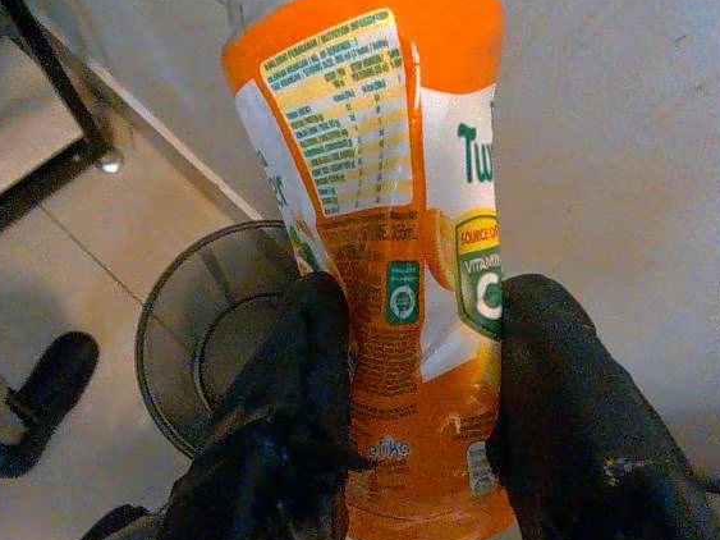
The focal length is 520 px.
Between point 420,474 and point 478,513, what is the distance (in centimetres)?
1.2

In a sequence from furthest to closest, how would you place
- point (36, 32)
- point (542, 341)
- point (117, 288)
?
1. point (117, 288)
2. point (36, 32)
3. point (542, 341)

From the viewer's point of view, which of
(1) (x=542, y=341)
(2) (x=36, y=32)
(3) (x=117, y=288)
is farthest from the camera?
(3) (x=117, y=288)

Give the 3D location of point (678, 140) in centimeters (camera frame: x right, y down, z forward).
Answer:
(13.1, -5.3, 20.6)

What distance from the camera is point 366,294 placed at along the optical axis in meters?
0.08

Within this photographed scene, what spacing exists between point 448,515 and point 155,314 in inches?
19.97

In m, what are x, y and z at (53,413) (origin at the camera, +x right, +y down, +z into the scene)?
(-0.401, 0.188, 0.698)

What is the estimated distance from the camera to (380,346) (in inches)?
3.28

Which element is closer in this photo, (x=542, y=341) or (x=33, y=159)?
(x=542, y=341)

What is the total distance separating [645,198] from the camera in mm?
238

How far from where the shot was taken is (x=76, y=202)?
30.76 inches

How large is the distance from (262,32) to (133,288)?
0.75m

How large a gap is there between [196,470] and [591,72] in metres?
0.22

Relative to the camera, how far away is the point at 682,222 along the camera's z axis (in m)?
0.23

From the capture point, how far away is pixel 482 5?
2.94 inches

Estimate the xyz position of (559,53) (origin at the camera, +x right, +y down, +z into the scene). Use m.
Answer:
(0.086, -0.093, 0.216)

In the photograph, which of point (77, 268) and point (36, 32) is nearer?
point (36, 32)

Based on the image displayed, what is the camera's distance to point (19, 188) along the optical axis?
0.78 m

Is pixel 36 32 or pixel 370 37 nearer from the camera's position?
pixel 370 37

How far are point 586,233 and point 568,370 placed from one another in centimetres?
23.8

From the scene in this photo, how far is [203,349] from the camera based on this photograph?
2.363 ft

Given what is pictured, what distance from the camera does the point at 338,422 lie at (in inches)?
2.81
